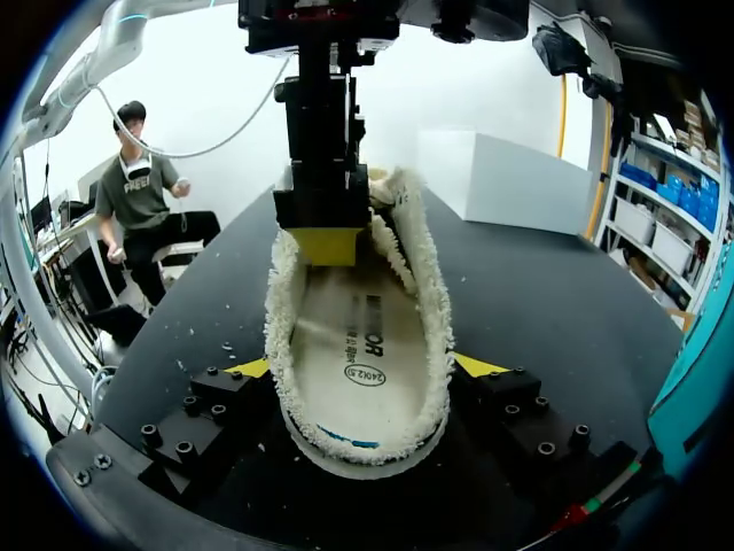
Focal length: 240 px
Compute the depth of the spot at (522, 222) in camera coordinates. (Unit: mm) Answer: In this image, the depth of the spot at (522, 222) is roughly 355 millimeters.
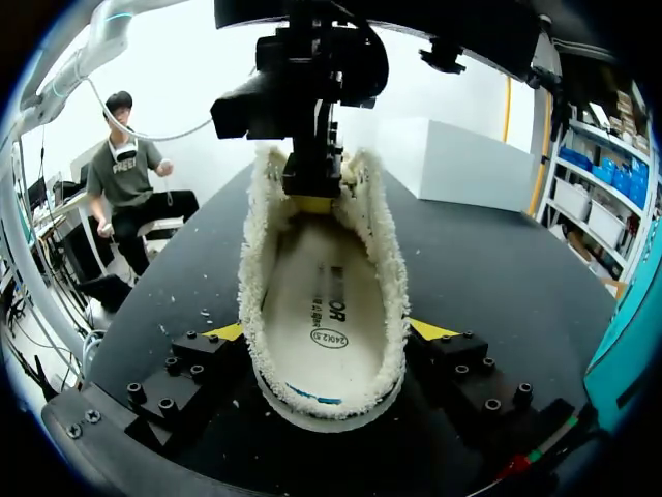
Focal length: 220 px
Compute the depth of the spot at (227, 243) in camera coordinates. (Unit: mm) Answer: In this image, the depth of the spot at (227, 243) is roughly 215 millimeters.
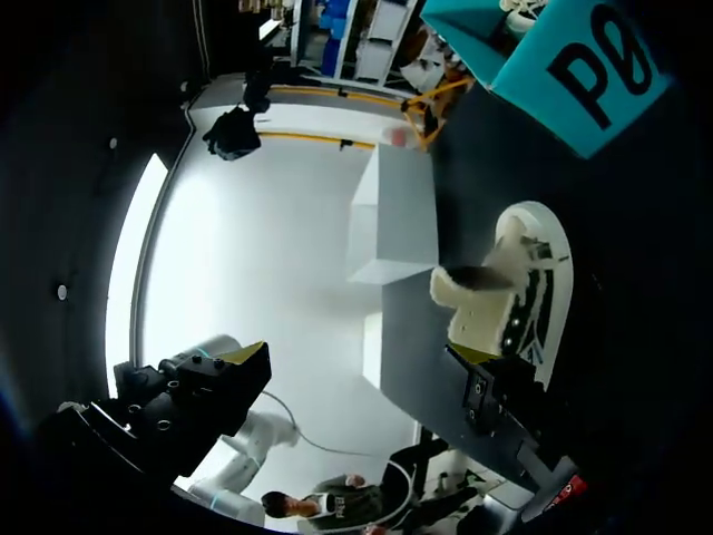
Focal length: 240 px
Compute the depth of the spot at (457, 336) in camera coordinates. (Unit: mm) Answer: In this image, the depth of the spot at (457, 336) is roughly 241 millimeters.
